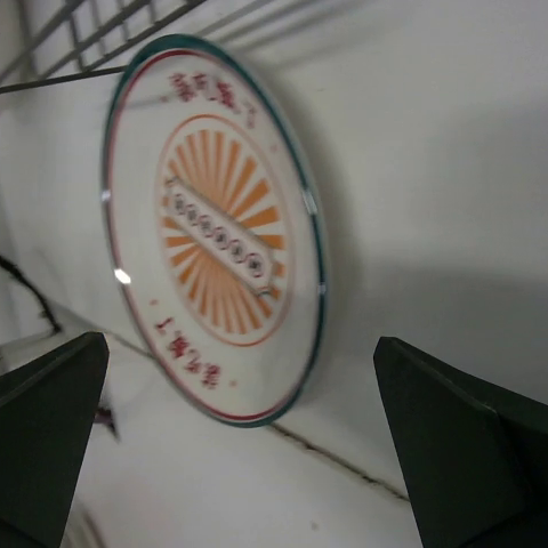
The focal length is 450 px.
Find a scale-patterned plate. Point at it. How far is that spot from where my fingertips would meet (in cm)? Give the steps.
Where the fingertips would meet: at (238, 344), depth: about 14.9 cm
Scale-patterned plate: at (209, 200), depth: about 23.9 cm
Forward = object depth - fingertip depth = 23.9 - 14.9 = 9.0 cm
Right of the fingertips: about -1.7 cm
Down from the fingertips: about -6.4 cm
Total distance = sqrt(forward^2 + right^2 + down^2) = sqrt(9.0^2 + (-1.7)^2 + (-6.4)^2) = 11.2 cm
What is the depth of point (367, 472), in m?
0.193
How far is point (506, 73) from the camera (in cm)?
11.7
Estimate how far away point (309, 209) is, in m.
0.175
